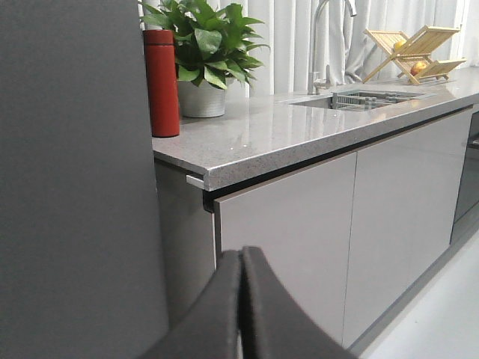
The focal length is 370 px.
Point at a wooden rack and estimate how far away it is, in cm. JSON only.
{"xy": [418, 46], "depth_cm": 212.1}
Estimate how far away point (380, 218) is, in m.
1.195
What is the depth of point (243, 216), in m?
0.729
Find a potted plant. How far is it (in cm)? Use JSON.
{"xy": [213, 40], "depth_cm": 98.9}
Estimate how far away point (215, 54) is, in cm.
104.0
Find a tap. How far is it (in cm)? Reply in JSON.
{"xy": [315, 84], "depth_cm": 175.7}
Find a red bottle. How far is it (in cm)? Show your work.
Position in the image: (157, 40)
Edges: (157, 30), (166, 136)
Size in pixels = √((166 - 157)² + (136 - 30)²) = 106 px
Actual size ≈ 23.7 cm
Depth = focal length × actual size / size in pixels = 370 × 23.7 / 106 = 82.7 cm
